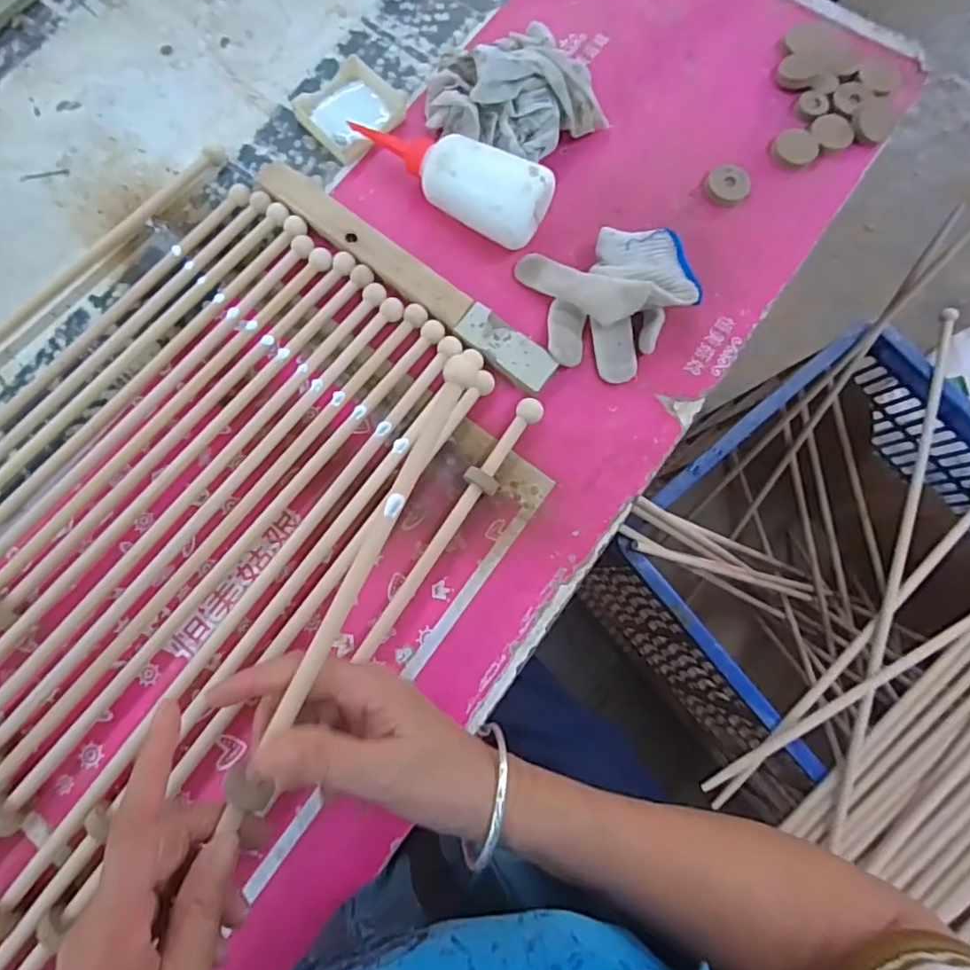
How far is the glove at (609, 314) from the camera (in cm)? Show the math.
Edge pixels: (547, 349), (697, 282)
True span ~ 12.7 cm
Span in the image = sqrt((697 - 547)**2 + (349 - 282)**2) = 164 px
Focal length ~ 570 px
Depth = focal length * true span / span in the image = 570 * 12.7 / 164 = 44.1 cm
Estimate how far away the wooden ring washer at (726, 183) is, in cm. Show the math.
Edge pixels: (702, 185), (751, 185)
True span ~ 4.2 cm
Span in the image = 751 - 702 = 49 px
Depth = focal length * true span / span in the image = 570 * 4.2 / 49 = 48.9 cm
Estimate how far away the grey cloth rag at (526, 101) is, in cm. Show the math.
Edge pixels: (428, 129), (588, 69)
True span ~ 14.2 cm
Span in the image = sqrt((588 - 428)**2 + (129 - 69)**2) = 171 px
Depth = focal length * true span / span in the image = 570 * 14.2 / 171 = 47.3 cm
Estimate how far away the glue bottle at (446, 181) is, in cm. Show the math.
Edge pixels: (349, 122), (543, 219)
True span ~ 17.5 cm
Span in the image = sqrt((543 - 349)**2 + (219 - 122)**2) = 217 px
Depth = focal length * true span / span in the image = 570 * 17.5 / 217 = 46.0 cm
